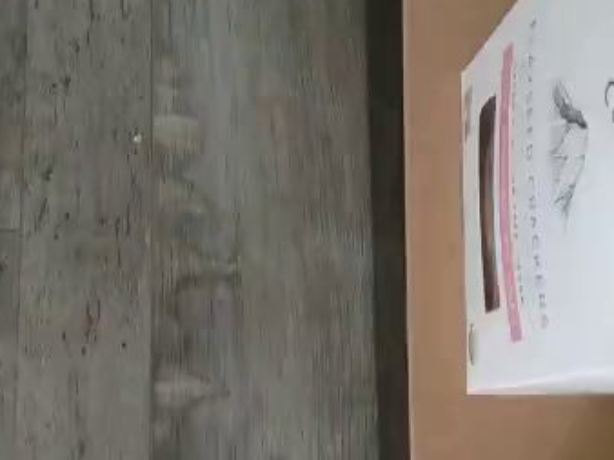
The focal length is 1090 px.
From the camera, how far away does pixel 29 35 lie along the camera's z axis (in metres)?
0.458

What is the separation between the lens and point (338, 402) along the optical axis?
1.471 feet

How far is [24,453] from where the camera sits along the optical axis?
0.432 metres

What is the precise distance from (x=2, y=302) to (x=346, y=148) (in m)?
0.156

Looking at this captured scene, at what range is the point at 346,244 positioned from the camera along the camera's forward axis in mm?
458

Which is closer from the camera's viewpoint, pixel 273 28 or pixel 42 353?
pixel 42 353

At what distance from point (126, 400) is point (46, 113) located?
124 mm

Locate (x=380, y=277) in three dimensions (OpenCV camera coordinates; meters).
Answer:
(0.031, 0.020, 0.457)

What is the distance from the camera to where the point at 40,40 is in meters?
0.458

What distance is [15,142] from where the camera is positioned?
1.478ft

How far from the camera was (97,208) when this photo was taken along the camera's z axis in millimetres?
450

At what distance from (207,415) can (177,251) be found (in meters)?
0.068

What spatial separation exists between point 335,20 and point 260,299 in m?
0.124

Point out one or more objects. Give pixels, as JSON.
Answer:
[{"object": "white carton", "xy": [607, 159]}]

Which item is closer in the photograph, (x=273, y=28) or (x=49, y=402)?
(x=49, y=402)

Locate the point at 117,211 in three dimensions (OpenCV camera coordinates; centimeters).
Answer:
(-7.9, -0.8, 45.1)

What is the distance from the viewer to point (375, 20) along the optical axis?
0.472 meters
